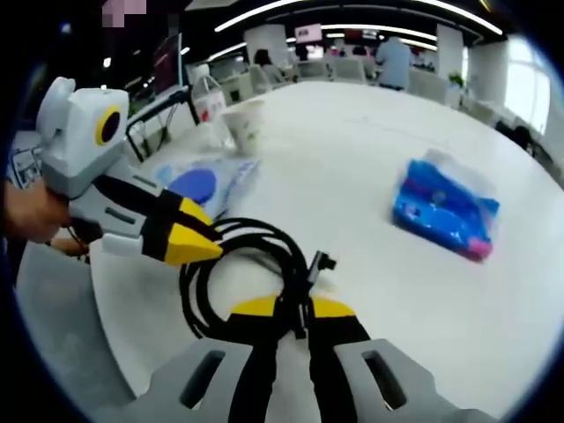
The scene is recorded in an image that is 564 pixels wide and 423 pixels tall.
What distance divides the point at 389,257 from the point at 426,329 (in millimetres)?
75

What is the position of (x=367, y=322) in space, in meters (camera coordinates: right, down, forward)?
(0.057, 0.080, 0.114)

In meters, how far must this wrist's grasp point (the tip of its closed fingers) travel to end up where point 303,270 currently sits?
0.02

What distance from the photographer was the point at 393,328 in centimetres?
10.5

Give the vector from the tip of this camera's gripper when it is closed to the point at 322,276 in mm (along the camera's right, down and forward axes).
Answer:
(15, -5, 18)

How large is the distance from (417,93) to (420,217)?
6.637 feet

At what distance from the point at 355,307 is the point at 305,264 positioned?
53 mm

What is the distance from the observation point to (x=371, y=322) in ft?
0.37

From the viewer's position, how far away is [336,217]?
7.32 inches

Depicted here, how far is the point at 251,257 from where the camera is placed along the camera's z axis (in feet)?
0.54

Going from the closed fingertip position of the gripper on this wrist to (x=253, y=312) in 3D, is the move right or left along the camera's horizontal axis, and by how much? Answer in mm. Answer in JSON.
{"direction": "left", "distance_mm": 29}

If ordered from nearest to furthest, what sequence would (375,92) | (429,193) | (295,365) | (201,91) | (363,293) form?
1. (295,365)
2. (363,293)
3. (429,193)
4. (201,91)
5. (375,92)

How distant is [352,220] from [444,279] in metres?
0.11

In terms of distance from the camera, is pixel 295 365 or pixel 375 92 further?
pixel 375 92

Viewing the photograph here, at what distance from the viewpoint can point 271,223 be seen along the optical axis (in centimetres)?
19.1

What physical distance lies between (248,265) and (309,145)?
0.22 meters

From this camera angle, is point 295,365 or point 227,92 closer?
point 295,365

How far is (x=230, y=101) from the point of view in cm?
399.0

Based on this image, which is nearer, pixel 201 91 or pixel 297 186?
pixel 297 186

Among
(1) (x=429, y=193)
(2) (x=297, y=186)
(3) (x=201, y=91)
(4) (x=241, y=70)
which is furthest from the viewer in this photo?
(4) (x=241, y=70)

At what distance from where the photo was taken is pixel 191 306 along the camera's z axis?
13.4cm

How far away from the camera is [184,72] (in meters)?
0.40

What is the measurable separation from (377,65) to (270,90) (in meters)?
1.59

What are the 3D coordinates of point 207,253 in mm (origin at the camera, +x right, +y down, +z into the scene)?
(-63, 30, 132)

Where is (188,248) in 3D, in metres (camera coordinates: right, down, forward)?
(-0.073, 0.025, 0.119)

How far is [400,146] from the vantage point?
0.27 meters

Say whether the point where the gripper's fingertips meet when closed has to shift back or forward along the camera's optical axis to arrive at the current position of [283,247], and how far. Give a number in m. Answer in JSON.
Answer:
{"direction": "forward", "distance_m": 0.042}
